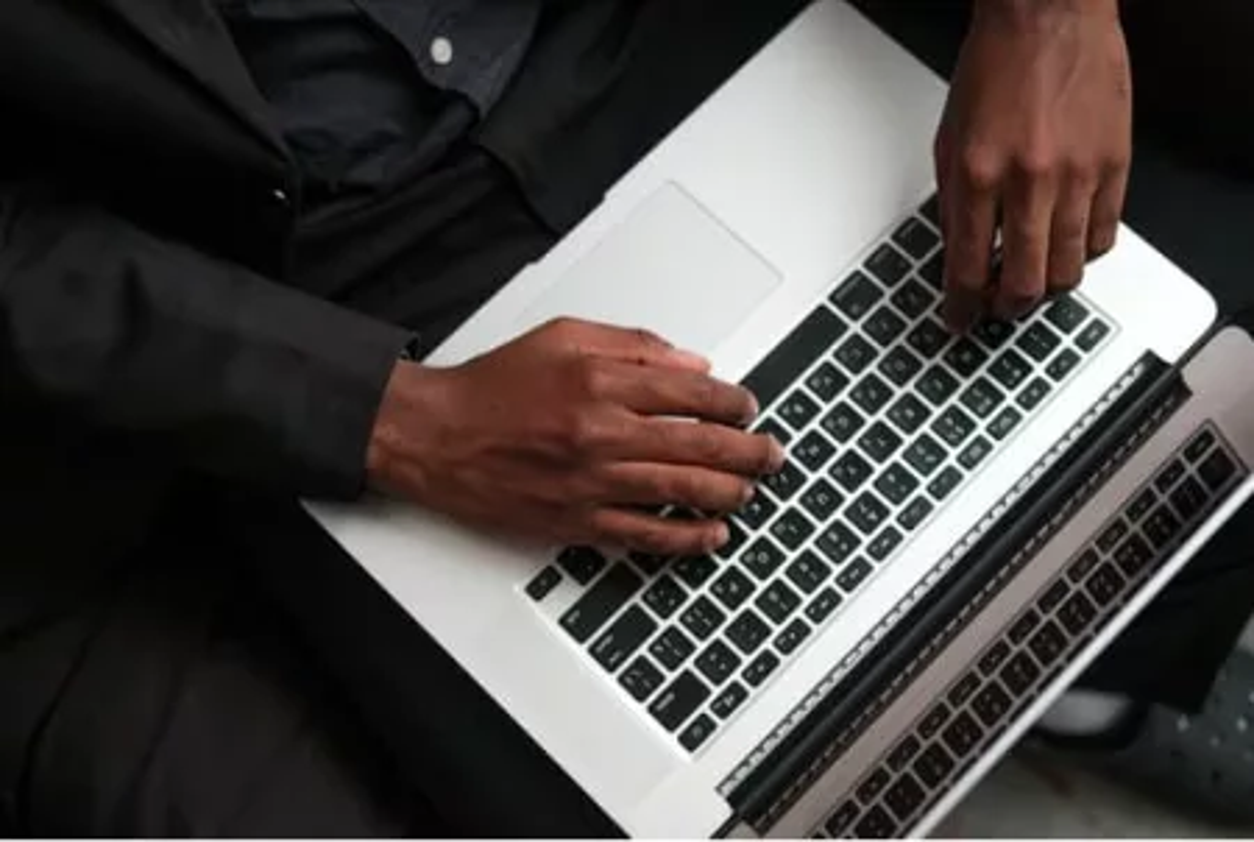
Q: how long is the trackpad actually, not in the image
Measure in feet.
A: 0.4
Q: Longest side of the laptop keyboard at (829, 492) — how long? Measure in feet.
A: 0.9
Q: For the log: distance between the trackpad at (664, 277) and the laptop keyboard at (829, 492)? Measure in feet.
A: 0.4
